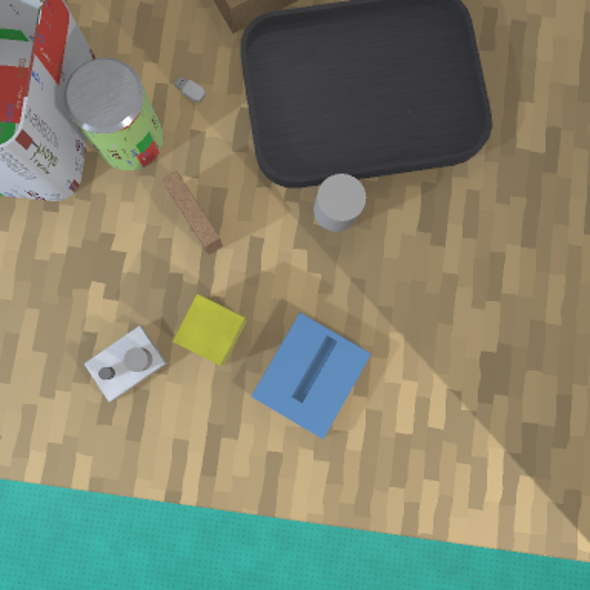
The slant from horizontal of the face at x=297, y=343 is 0°.
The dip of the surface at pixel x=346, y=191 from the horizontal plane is 0°.
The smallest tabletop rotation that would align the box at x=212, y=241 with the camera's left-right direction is 57°.
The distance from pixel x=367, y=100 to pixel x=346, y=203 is 14.2 cm.
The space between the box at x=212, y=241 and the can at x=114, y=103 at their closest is 3.7 cm.
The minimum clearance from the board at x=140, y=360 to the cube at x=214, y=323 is 2.3 cm.
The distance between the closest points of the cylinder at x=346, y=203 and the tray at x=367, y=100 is 0.5 cm.
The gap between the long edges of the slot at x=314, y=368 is 1.3 cm.
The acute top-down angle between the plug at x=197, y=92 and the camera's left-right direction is 34°.
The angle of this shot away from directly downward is 8°.
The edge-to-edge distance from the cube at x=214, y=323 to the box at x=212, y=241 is 4.8 cm.
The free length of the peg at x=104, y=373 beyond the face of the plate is 1.5 cm.
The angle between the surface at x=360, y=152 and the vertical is 90°.
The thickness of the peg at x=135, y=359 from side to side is 2.4 cm.
